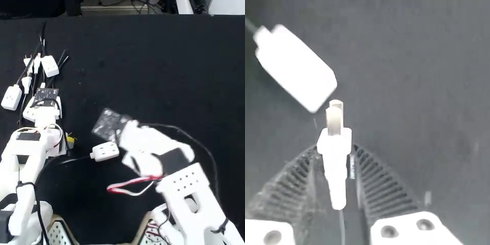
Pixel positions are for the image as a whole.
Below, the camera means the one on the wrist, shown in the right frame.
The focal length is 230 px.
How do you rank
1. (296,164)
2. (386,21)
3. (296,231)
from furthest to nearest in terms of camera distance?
(386,21) > (296,164) > (296,231)

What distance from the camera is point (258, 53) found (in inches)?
5.84

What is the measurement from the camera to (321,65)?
0.162 m

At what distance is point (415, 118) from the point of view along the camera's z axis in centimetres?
21.0

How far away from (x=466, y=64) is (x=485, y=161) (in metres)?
0.099

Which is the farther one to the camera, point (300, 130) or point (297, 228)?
point (300, 130)

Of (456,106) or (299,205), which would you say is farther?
(456,106)

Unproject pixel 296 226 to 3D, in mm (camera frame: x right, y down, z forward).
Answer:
(-23, 35, 77)

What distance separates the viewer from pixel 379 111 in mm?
197

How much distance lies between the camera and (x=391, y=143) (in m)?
0.204

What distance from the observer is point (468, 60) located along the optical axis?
8.83 inches

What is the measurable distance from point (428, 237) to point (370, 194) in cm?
2.6

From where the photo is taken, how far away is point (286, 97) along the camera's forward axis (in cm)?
17.1

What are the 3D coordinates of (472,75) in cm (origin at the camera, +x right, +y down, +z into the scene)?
(10.0, -4.5, 22.8)

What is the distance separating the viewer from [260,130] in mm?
167

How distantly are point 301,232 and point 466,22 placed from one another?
0.223 meters

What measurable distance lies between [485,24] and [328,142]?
0.204 metres

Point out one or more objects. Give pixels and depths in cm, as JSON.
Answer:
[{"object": "held plug", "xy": [335, 138], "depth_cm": 11.2}]
